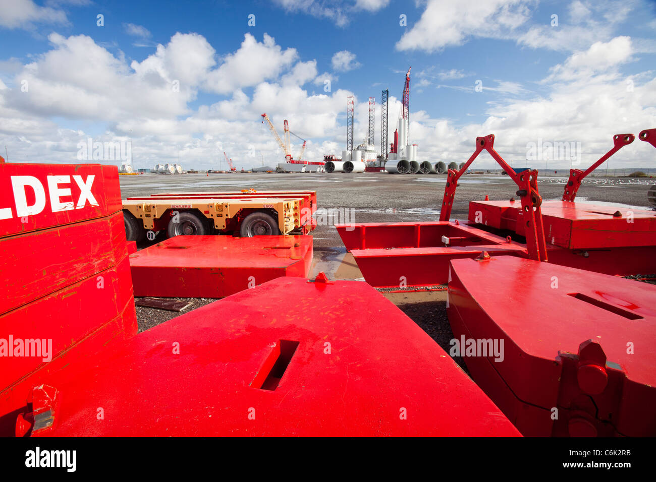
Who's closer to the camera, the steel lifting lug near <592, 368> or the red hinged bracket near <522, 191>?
steel lifting lug
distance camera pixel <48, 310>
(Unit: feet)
7.2
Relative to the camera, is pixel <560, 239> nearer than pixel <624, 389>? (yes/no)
no
